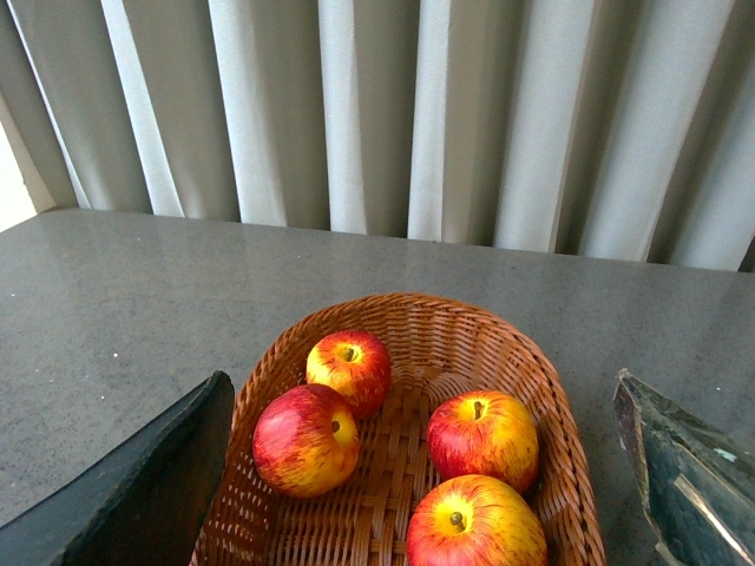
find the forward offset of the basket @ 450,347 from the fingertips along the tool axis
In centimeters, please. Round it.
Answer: 28 cm.
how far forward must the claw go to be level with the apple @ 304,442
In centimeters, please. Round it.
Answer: 13 cm.
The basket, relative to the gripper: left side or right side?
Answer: Right.
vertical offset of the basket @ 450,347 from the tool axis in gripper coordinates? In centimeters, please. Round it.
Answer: 20 cm down.
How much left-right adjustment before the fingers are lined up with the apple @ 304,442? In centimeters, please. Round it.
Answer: 5 cm to the left.
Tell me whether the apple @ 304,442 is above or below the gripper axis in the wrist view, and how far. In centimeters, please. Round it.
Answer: 16 cm down.
